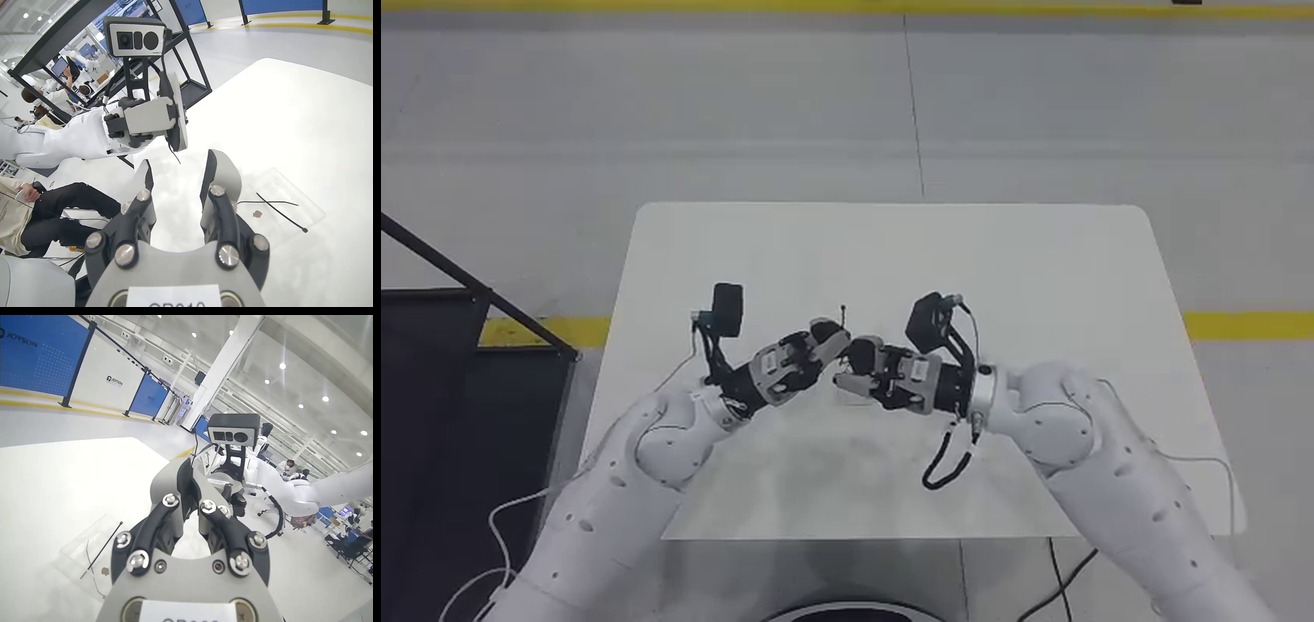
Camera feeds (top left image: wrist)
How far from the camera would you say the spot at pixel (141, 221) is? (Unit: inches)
3.1 in
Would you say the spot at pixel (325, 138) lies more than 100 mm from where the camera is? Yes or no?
yes
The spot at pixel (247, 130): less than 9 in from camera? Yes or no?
no
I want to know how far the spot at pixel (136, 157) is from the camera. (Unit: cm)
52.4 cm
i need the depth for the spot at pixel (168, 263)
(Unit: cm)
6.0 cm
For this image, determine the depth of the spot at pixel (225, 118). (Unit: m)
0.403 m
